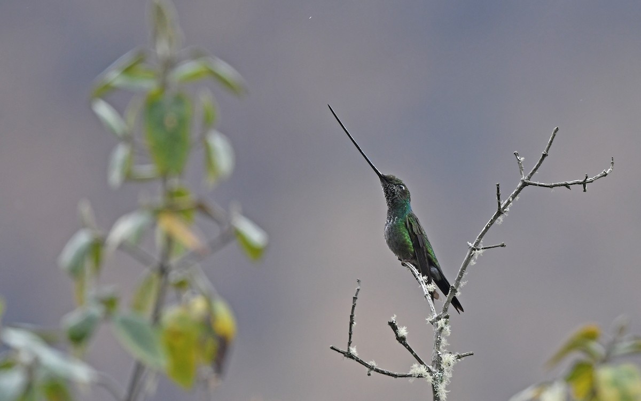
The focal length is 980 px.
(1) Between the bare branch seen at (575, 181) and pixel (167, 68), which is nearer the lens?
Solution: pixel (167, 68)
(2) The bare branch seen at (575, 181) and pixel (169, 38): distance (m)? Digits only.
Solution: 0.467
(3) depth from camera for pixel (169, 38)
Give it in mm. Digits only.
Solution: 582
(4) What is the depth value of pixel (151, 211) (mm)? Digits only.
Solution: 578
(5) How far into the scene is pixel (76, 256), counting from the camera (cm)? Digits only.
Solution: 57.6
